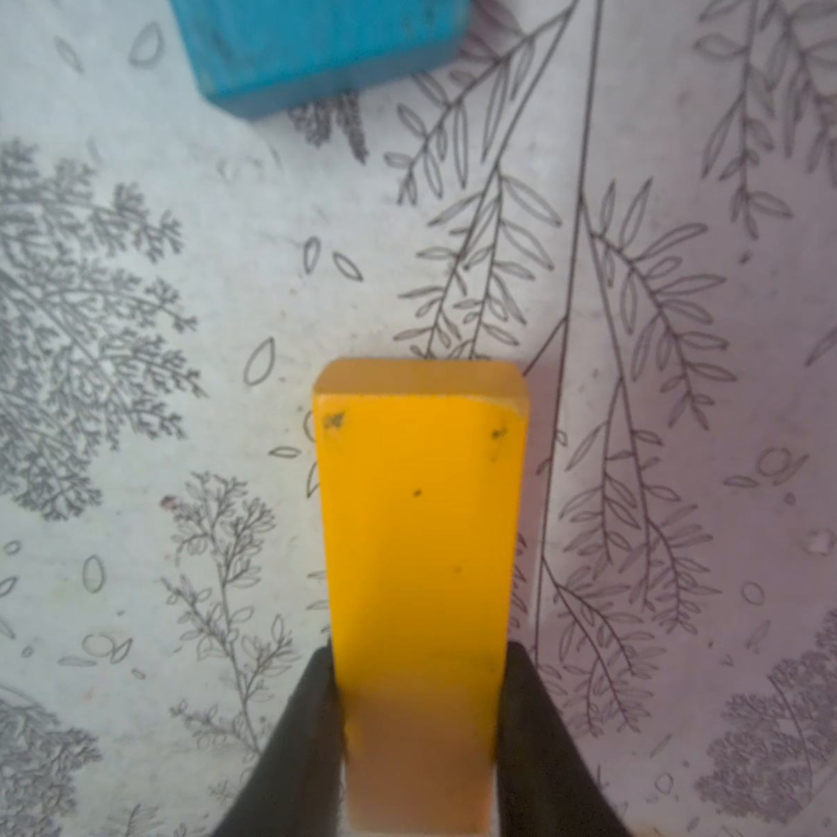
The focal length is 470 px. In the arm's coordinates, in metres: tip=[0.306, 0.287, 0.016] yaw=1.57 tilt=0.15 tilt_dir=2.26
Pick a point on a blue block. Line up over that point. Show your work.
Blue block: pixel (369, 50)
Spot straight below the gripper: (417, 678)
Gap right in the picture ≈ -0.007 m
Gap up in the picture ≈ 0.098 m
Picture right, in the arm's axes = (cos(yaw), sin(yaw)) = (cos(1.57), sin(1.57)) = (0.001, 1.000)
Picture up, in the arm's axes = (-sin(yaw), cos(yaw)) = (-1.000, 0.001)
Move = gap right * picture right + gap up * picture up = -0.007 * (0.001, 1.000) + 0.098 * (-1.000, 0.001) = (-0.098, -0.007) m
Target = tip + move = (0.306, 0.287) + (-0.098, -0.007) = (0.208, 0.280) m
Length of the move = sqrt((-0.098)^2 + (-0.007)^2) = 0.098 m
Lined up before the move (within 0.02 m)? 0.098 >= 0.02, so no
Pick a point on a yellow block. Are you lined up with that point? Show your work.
Yellow block: pixel (430, 664)
Spot straight below the gripper: (417, 678)
Gap right in the picture ≈ 0.001 m
Gap up in the picture ≈ 0.016 m
Picture right, in the arm's axes = (cos(yaw), sin(yaw)) = (cos(1.57), sin(1.57)) = (0.001, 1.000)
Picture up, in the arm's axes = (-sin(yaw), cos(yaw)) = (-1.000, 0.001)
Move = gap right * picture right + gap up * picture up = 0.001 * (0.001, 1.000) + 0.016 * (-1.000, 0.001) = (-0.016, 0.001) m
Target = tip + move = (0.306, 0.287) + (-0.016, 0.001) = (0.290, 0.288) m
Length of the move = sqrt((-0.016)^2 + 0.001^2) = 0.016 m
Lined up (within 0.02 m)? 0.016 < 0.02, so yes
